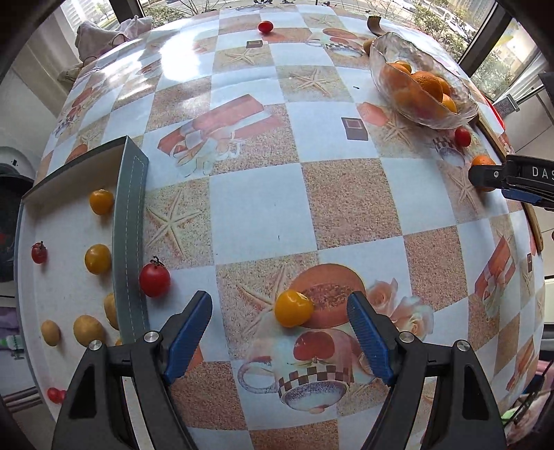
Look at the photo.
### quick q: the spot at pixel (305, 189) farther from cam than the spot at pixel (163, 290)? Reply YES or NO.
YES

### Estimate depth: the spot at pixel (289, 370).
Somewhere near 11.8 cm.

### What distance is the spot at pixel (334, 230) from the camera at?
I'd estimate 13.7 cm.

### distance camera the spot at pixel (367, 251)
Depth: 13.5 cm.

